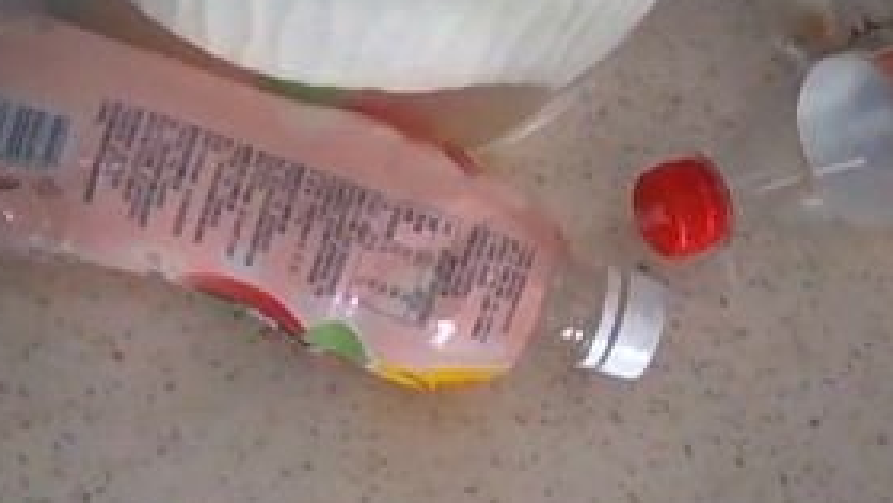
To drag the white cap seen at x=638, y=299 toward the middle of the image, which side of it do you hold, left or right? left
With image rows numbered from the top starting at zero, is the row number of the white cap seen at x=638, y=299 smaller than that of the loose-looking red cap seen at x=680, y=200? no
